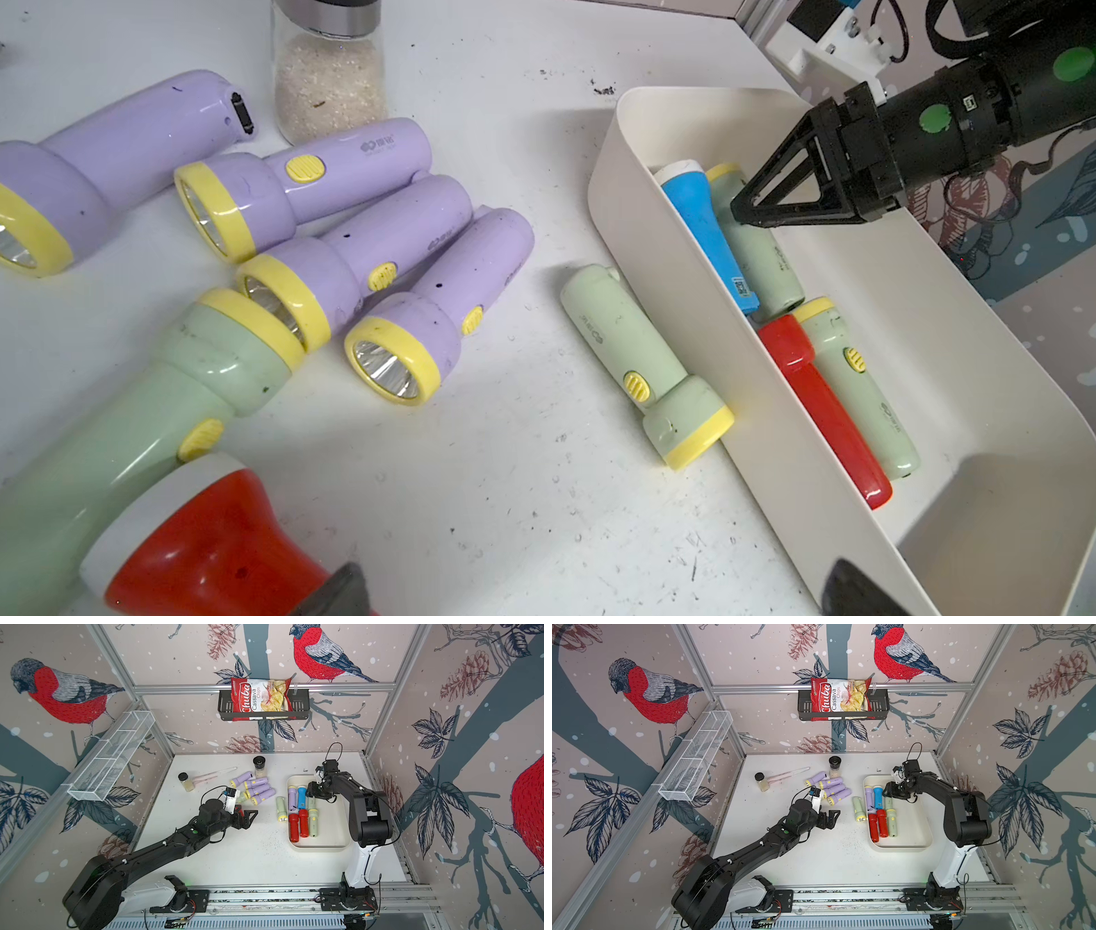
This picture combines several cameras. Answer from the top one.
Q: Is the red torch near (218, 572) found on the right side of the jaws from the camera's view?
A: no
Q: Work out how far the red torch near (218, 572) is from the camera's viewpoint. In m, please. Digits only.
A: 0.147
